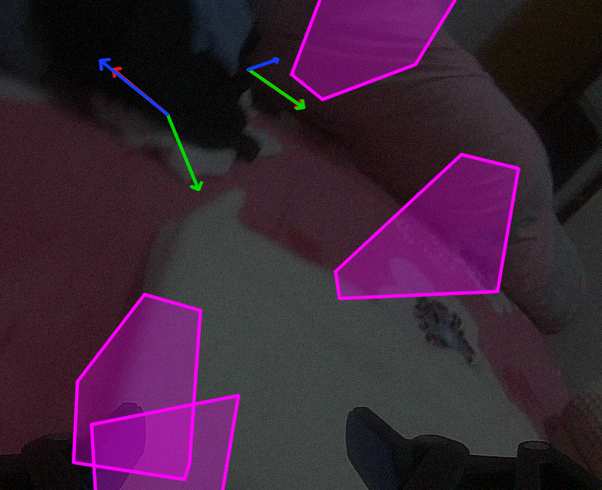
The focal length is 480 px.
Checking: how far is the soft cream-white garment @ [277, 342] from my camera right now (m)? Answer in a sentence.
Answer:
The soft cream-white garment @ [277, 342] appears at a camera distance of 0.267 m.
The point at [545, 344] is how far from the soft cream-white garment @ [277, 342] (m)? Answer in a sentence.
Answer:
In the real scene, the soft cream-white garment @ [277, 342] and the point at [545, 344] are separated by 0.976 m, point to point.
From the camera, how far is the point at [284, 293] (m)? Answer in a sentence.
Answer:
The estimated depth of the point at [284, 293] from the camera is 0.315 m.
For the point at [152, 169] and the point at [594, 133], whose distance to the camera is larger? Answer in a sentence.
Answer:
From the camera's viewpoint, the farther of the point at [152, 169] and the point at [594, 133] is the point at [594, 133].
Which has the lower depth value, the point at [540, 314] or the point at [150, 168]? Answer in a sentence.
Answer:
Measured from the camera, the closer of the point at [540, 314] and the point at [150, 168] is the point at [150, 168].
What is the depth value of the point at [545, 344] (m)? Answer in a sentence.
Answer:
The point at [545, 344] sits 1.023 m from the camera.
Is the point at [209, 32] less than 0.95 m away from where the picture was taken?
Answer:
yes
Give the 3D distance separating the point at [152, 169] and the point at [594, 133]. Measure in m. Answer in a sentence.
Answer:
The actual distance between the point at [152, 169] and the point at [594, 133] is close to 3.401 m.
